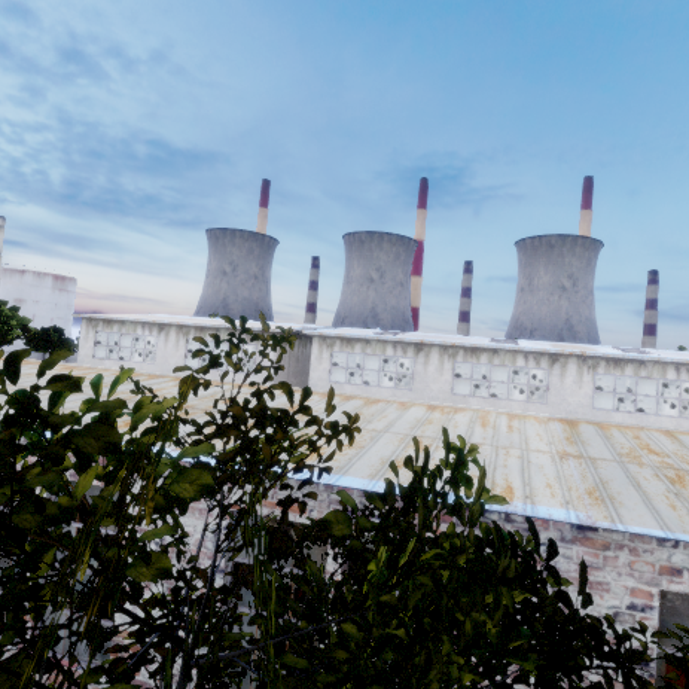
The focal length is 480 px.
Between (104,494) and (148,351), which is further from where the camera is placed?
(148,351)

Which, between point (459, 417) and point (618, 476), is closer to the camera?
point (618, 476)

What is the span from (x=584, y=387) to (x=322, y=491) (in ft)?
76.7

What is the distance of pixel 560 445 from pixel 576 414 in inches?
755

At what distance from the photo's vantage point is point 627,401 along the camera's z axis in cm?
3935

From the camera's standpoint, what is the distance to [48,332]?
217 feet

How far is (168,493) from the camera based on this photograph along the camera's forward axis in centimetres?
287

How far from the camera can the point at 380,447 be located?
898 centimetres

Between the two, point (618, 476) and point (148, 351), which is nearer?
point (618, 476)

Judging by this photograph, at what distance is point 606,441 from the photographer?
32.1 feet

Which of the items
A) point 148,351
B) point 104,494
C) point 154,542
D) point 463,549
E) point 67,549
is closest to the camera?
point 463,549

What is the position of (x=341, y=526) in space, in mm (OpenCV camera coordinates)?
(-4, 1003, 2659)

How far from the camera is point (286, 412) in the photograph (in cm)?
354

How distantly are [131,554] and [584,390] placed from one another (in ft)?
87.5

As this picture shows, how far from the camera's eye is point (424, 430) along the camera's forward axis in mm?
10191

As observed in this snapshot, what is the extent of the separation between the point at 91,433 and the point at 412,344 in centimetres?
2809

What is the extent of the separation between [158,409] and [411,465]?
1616 millimetres

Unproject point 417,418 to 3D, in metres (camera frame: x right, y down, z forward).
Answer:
(1.77, 1.77, 11.20)

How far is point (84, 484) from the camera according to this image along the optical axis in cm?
257

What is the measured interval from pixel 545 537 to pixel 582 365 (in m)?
22.7

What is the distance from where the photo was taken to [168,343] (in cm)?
3560

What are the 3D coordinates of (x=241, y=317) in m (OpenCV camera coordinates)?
(-0.86, -0.23, 4.19)

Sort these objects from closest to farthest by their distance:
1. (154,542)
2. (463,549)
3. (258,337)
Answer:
(463,549) → (258,337) → (154,542)
